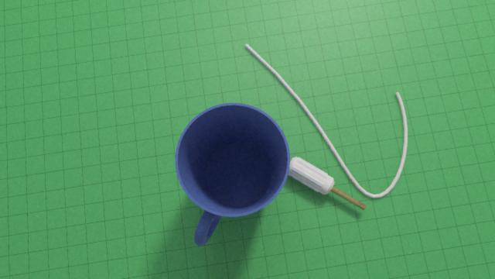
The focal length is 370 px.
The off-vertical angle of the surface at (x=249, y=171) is 90 deg.
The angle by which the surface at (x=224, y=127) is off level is 87 deg.
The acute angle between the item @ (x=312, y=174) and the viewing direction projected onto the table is 57 deg.
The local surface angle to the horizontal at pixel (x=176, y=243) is 0 deg.
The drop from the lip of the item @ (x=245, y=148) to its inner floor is 121 millimeters.
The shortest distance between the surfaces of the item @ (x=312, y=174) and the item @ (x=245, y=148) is 14 millimeters.
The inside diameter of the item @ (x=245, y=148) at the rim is 88 millimeters.
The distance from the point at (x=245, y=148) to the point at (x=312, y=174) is 80 millimeters.
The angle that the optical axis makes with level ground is 78 deg.
